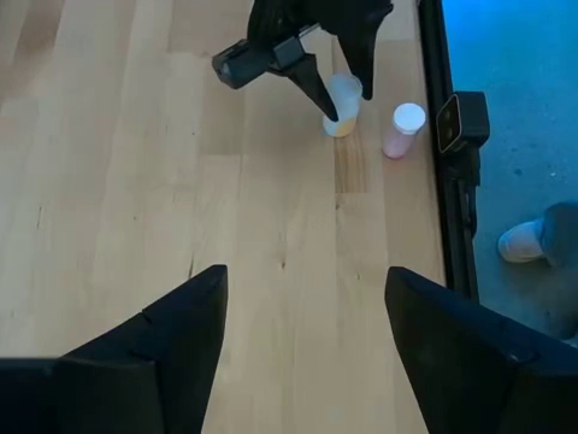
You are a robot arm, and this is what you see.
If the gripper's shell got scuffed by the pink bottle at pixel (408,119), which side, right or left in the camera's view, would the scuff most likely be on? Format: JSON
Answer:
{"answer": "right"}
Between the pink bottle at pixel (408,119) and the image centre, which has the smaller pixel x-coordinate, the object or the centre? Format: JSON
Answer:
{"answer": "the centre"}
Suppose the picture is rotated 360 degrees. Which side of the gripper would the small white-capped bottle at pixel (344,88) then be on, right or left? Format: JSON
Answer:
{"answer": "right"}
